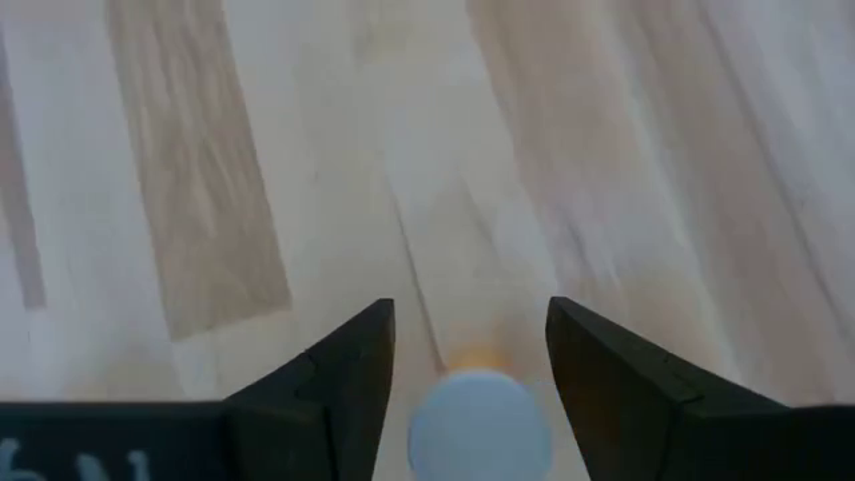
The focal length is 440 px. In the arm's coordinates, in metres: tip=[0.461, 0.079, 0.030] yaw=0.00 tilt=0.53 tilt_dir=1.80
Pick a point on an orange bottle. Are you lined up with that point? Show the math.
Orange bottle: at (477, 417)
Where the gripper would land: (479, 316)
Gap right in the picture ≈ 0.001 m
Gap up in the picture ≈ -0.018 m
Picture right, in the arm's axes = (cos(yaw), sin(yaw)) = (cos(0.00), sin(0.00)) = (1.000, 0.000)
Picture up, in the arm's axes = (-sin(yaw), cos(yaw)) = (0.000, 1.000)
Move = gap right × picture right + gap up × picture up = 0.001 × (1.000, 0.000) + (-0.018) × (0.000, 1.000) = (0.001, -0.018) m
Target = tip + move = (0.461, 0.079) + (0.001, -0.018) = (0.462, 0.061) m
Length of the move = √(0.001² + (-0.018)²) = 0.018 m
Lined up (within 0.02 m)? 0.018 < 0.02, so yes
